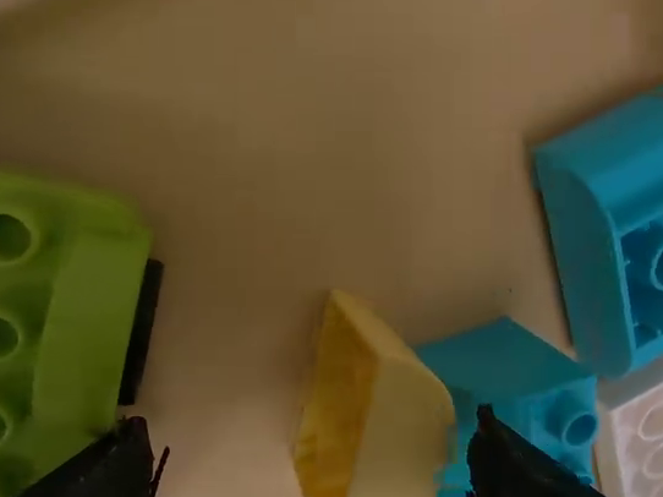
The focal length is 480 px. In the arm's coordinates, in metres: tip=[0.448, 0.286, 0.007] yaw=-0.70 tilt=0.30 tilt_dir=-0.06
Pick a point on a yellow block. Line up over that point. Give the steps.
Yellow block: pixel (387, 446)
Where the gripper would land: (308, 444)
Error right in the picture ~ 0.011 m
Error up in the picture ~ 0.005 m
Picture right, in the arm's axes = (cos(yaw), sin(yaw)) = (cos(-0.70), sin(-0.70)) = (0.765, -0.644)
Picture up, in the arm's axes = (-sin(yaw), cos(yaw)) = (0.644, 0.765)
Move = error right * picture right + error up * picture up = 0.011 * (0.765, -0.644) + 0.005 * (0.644, 0.765) = (0.012, -0.003) m
New position = tip + move = (0.448, 0.286) + (0.012, -0.003) = (0.460, 0.283) m
Distance to move = sqrt(0.012**2 + (-0.003)**2) = 0.012 m
Lined up before the move (within 0.02 m)? 0.012 < 0.02, so yes
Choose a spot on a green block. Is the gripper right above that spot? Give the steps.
Green block: pixel (89, 331)
Where the gripper would land: (308, 444)
Error right in the picture ~ -0.037 m
Error up in the picture ~ 0.029 m
Picture right, in the arm's axes = (cos(yaw), sin(yaw)) = (cos(-0.70), sin(-0.70)) = (0.765, -0.644)
Picture up, in the arm's axes = (-sin(yaw), cos(yaw)) = (0.644, 0.765)
Move = error right * picture right + error up * picture up = -0.037 * (0.765, -0.644) + 0.029 * (0.644, 0.765) = (-0.010, 0.046) m
New position = tip + move = (0.448, 0.286) + (-0.010, 0.046) = (0.438, 0.332) m
Distance to move = sqrt((-0.010)**2 + 0.046**2) = 0.047 m
Lined up (within 0.02 m)? 0.047 >= 0.02, so no
